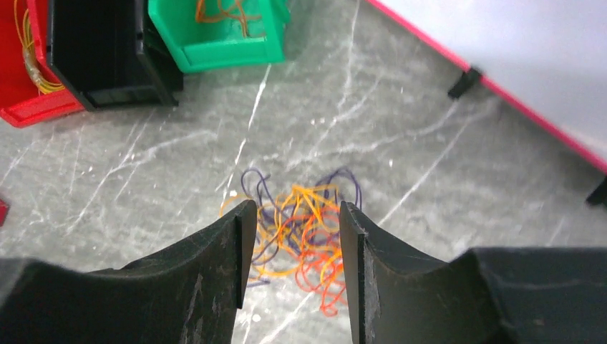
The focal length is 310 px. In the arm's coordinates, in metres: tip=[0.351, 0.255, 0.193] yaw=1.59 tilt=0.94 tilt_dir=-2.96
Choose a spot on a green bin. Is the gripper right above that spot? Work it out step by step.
Green bin: pixel (209, 46)
Spot straight below the gripper: (344, 197)
Gap right in the image ≈ -0.130 m
Gap up in the image ≈ 0.155 m
Image right, in the arm's axes = (cos(yaw), sin(yaw)) = (cos(1.59), sin(1.59)) = (-0.019, 1.000)
Image up, in the arm's axes = (-sin(yaw), cos(yaw)) = (-1.000, -0.019)
Move = gap right × image right + gap up × image up = -0.130 × (-0.019, 1.000) + 0.155 × (-1.000, -0.019) = (-0.153, -0.133) m
Target = tip + move = (0.351, 0.255) + (-0.153, -0.133) = (0.198, 0.122) m
Distance to move = √((-0.153)² + (-0.133)²) = 0.203 m
Lined up (within 0.02 m)? 0.203 ≥ 0.02, so no
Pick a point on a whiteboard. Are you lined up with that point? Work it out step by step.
Whiteboard: pixel (534, 42)
Spot straight below the gripper: (344, 197)
Gap right in the image ≈ 0.160 m
Gap up in the image ≈ 0.124 m
Image right, in the arm's axes = (cos(yaw), sin(yaw)) = (cos(1.59), sin(1.59)) = (-0.019, 1.000)
Image up, in the arm's axes = (-sin(yaw), cos(yaw)) = (-1.000, -0.019)
Move = gap right × image right + gap up × image up = 0.160 × (-0.019, 1.000) + 0.124 × (-1.000, -0.019) = (-0.127, 0.158) m
Target = tip + move = (0.351, 0.255) + (-0.127, 0.158) = (0.224, 0.413) m
Distance to move = √((-0.127)² + 0.158²) = 0.203 m
Lined up (within 0.02 m)? 0.203 ≥ 0.02, so no
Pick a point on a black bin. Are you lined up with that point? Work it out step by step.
Black bin: pixel (112, 64)
Spot straight below the gripper: (344, 197)
Gap right in the image ≈ -0.289 m
Gap up in the image ≈ 0.166 m
Image right, in the arm's axes = (cos(yaw), sin(yaw)) = (cos(1.59), sin(1.59)) = (-0.019, 1.000)
Image up, in the arm's axes = (-sin(yaw), cos(yaw)) = (-1.000, -0.019)
Move = gap right × image right + gap up × image up = -0.289 × (-0.019, 1.000) + 0.166 × (-1.000, -0.019) = (-0.161, -0.292) m
Target = tip + move = (0.351, 0.255) + (-0.161, -0.292) = (0.190, -0.037) m
Distance to move = √((-0.161)² + (-0.292)²) = 0.333 m
Lined up (within 0.02 m)? 0.333 ≥ 0.02, so no
